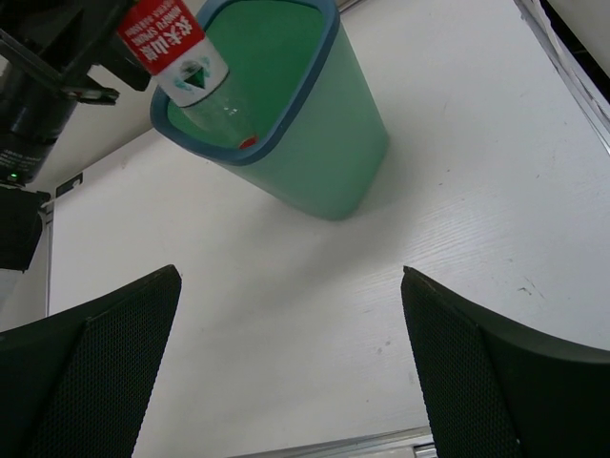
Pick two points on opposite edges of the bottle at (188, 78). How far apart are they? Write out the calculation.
Physical span ≈ 5.9 cm
Endpoints: (168, 94), (219, 55)
Span in the image = √((219 - 168)² + (94 - 55)²) = 64 px
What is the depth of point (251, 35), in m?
0.48
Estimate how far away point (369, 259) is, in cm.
55.1
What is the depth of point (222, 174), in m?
0.73
